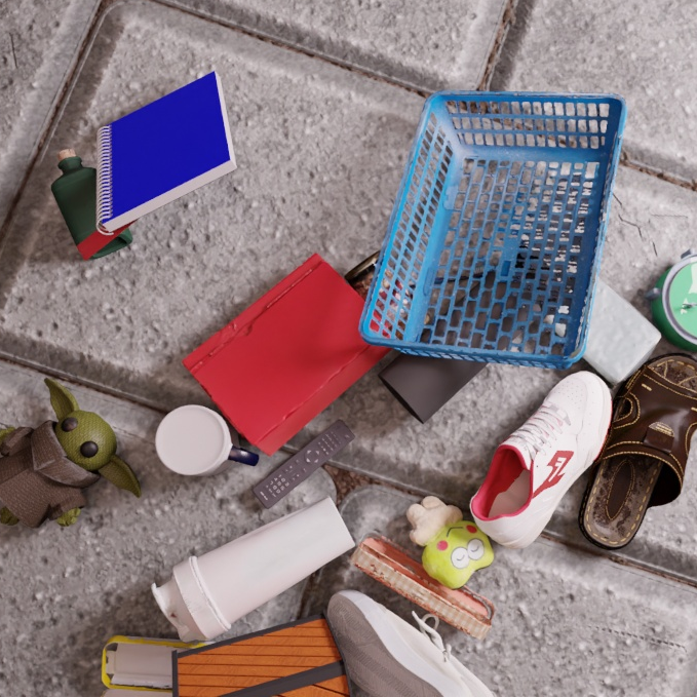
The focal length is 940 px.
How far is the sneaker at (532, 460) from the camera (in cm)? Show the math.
Edge pixels: (602, 380), (486, 535)
Physical size across the line of sight ≈ 23.1 cm
Size in the image = √((602 - 486)² + (535 - 380)²) = 194 px
Depth = focal length · physical size / size in the image = 940 · 23.1 / 194 = 111.9 cm
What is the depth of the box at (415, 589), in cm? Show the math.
Edge pixels: (357, 545), (491, 625)
Physical size across the line of sight ≈ 18.4 cm
Size in the image = √((491 - 357)² + (625 - 545)²) = 156 px
Depth = focal length · physical size / size in the image = 940 · 18.4 / 156 = 110.9 cm
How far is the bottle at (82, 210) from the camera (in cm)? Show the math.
Edge pixels: (59, 152), (115, 251)
Physical size across the line of sight ≈ 13.9 cm
Size in the image = √((115 - 59)² + (251 - 152)²) = 114 px
Depth = focal length · physical size / size in the image = 940 · 13.9 / 114 = 114.6 cm
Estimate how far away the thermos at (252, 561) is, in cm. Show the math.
Edge pixels: (165, 617), (341, 515)
Physical size across the line of sight ≈ 23.5 cm
Size in the image = √((341 - 165)² + (617 - 515)²) = 203 px
Depth = focal length · physical size / size in the image = 940 · 23.5 / 203 = 108.8 cm
